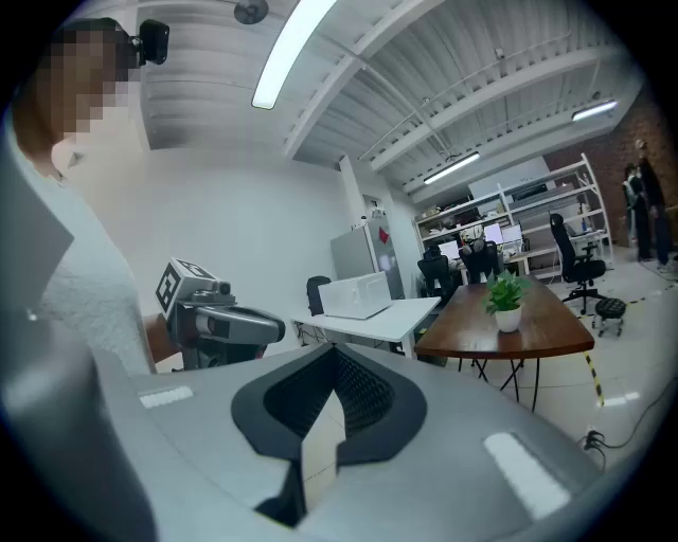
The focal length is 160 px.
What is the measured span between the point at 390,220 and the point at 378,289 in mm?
1945

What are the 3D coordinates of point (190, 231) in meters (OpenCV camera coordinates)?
(-1.314, -0.330, 1.156)

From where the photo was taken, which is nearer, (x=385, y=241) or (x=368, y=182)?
(x=385, y=241)

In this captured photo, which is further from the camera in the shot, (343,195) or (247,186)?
(343,195)

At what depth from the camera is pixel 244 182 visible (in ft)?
5.02

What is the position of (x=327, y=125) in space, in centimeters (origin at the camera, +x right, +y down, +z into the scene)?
(-9.7, -184.6, 169.7)

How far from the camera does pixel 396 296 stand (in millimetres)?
1700

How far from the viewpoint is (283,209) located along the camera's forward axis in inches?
69.16

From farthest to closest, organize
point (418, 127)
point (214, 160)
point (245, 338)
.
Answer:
point (418, 127), point (214, 160), point (245, 338)

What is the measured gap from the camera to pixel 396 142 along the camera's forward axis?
7.148 ft

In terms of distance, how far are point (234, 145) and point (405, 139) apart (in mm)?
2469

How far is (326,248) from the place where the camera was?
2.00 metres

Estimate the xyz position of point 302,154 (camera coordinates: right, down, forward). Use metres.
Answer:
(-0.494, -1.713, 2.118)

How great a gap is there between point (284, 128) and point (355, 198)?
4.537 feet

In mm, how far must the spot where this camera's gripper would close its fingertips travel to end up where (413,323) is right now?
745

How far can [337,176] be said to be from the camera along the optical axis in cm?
243.0

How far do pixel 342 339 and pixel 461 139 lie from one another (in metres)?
3.95

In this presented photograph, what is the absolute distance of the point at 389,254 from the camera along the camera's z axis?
68.75 inches

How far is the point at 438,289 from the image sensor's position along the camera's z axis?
2424 millimetres

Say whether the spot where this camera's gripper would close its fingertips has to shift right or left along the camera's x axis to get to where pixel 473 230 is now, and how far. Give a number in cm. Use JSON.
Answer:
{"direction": "right", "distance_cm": 169.7}

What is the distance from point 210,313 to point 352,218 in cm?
242.2

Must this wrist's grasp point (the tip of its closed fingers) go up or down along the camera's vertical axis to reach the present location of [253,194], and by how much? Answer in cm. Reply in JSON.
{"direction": "up", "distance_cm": 85.8}

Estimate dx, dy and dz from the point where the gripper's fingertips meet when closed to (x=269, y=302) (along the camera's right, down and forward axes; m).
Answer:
(-0.624, 0.279, 1.367)

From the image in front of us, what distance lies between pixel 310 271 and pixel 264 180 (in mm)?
1211

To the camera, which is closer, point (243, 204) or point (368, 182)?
point (243, 204)

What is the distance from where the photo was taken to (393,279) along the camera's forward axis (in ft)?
5.62

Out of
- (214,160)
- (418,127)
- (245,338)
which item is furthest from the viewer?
(418,127)
